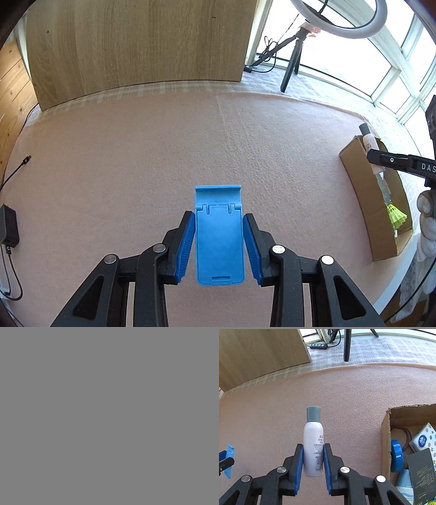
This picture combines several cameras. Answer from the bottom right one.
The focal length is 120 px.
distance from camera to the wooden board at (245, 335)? 243 millimeters
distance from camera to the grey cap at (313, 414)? 121 millimeters
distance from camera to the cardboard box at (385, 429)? 161 millimeters
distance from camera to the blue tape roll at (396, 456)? 131 millimeters
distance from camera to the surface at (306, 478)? 200 millimeters
